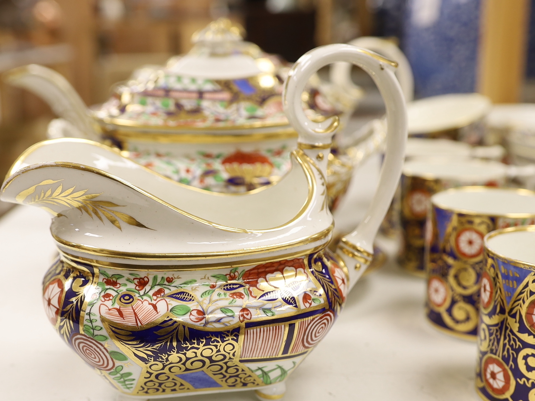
dist the milk jug handle at <325, 131> to the teapot lid at <209, 89> = 9.8cm.
larger camera distance the teapot lid at <209, 89> or the milk jug handle at <325, 131> = The teapot lid.
viewer distance to the porcelain coffee cup at <467, 247> = 37.5cm.
estimated depth of the spot at pixel <240, 319> = 30.5cm.
the spot at pixel <265, 213> or the spot at pixel <207, 263> farther away = The spot at pixel <265, 213>.
measured depth of the spot at pixel <439, 262> = 38.6cm.
